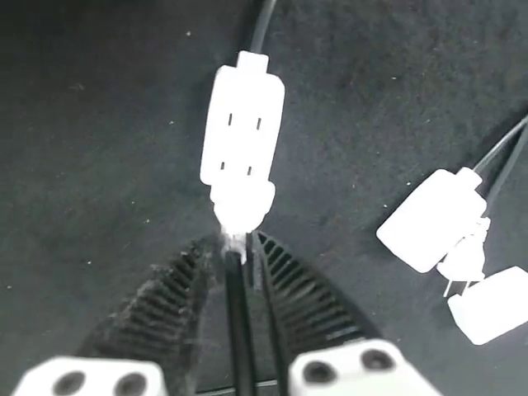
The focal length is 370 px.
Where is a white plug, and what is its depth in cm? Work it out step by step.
Position in the image: (244, 115)
Edges: (205, 139), (275, 146)
Apparent span = sqrt((275 - 205)**2 + (146 - 139)**2) = 70 px
Physical span ~ 2.9 cm
Depth = focal length * physical span / apparent span = 370 * 2.9 / 70 = 15.3 cm
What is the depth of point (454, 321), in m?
0.25
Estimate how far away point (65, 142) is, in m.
0.17
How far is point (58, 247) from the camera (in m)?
0.19
